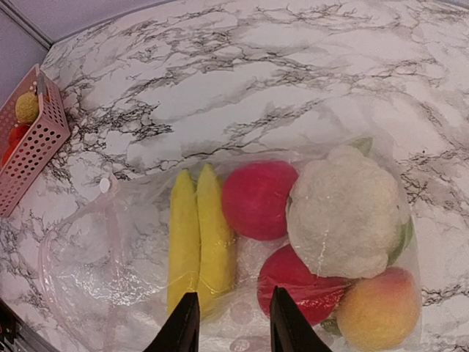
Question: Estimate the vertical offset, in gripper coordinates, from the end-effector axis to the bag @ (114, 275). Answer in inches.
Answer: It's 6.5 inches down in the gripper's frame.

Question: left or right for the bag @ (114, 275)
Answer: Left, as far as I can tell.

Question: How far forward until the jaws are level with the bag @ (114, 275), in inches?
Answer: The bag @ (114, 275): 5.6 inches.

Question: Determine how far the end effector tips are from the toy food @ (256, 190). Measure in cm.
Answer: 12.1 centimeters from the fingertips.

